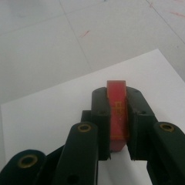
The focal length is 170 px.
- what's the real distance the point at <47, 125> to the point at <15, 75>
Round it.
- ~6 cm
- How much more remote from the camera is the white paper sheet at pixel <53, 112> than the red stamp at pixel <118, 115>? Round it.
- ~5 cm
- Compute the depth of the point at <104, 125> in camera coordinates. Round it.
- ~8 cm
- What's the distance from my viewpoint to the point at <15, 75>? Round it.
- ~16 cm
